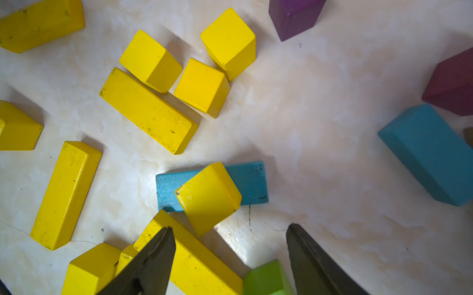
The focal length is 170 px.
State the up/down offset of the yellow cube at <208, 193> from the gripper's pointing line in the gripper frame. (in centimeters) Leave out the unit. Count down as positive.
Answer: -1.6
Does the teal bar at <251, 179> lie left or right of the jaws?
Answer: right
In 3D, how far are the fingertips from the green block at <265, 278>? (in centimeters) Leave out the unit.
Answer: 5.6
Operator question: is the yellow cube at <208, 193> on the right of the gripper? Answer yes or no.
Answer: No
Compute the distance along the gripper's forward axis from the finger tips to the teal bar at <251, 179>. (in centimeters) Leave out the unit.
Answer: 3.9
